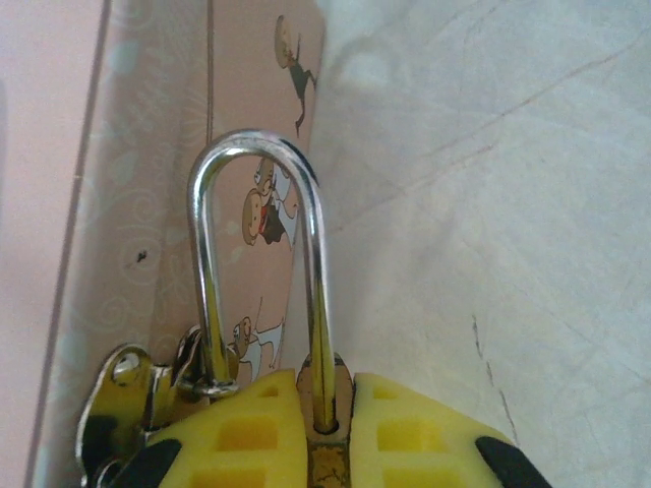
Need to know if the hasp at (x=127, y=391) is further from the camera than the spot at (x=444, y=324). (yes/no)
no

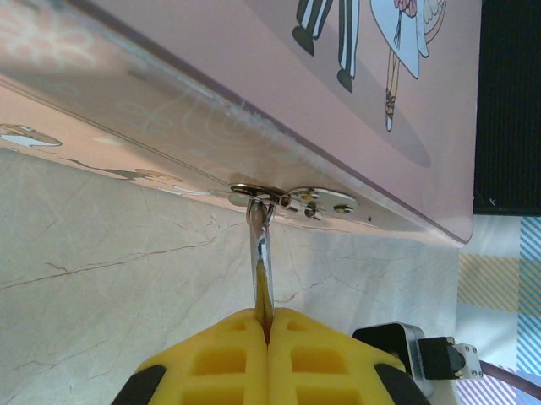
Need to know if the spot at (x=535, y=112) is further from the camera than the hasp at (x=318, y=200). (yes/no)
yes

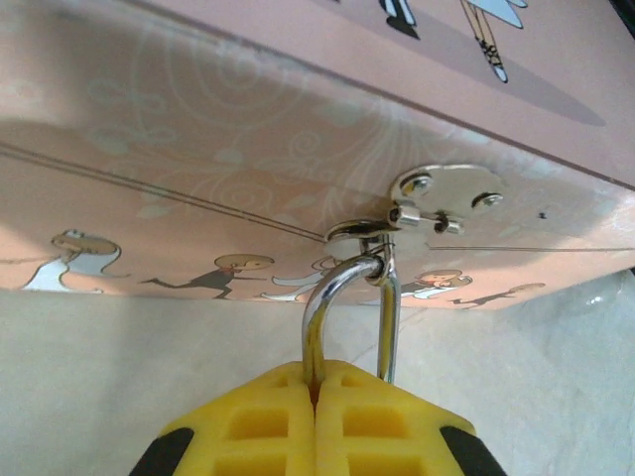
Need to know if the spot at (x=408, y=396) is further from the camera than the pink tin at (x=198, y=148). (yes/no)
yes

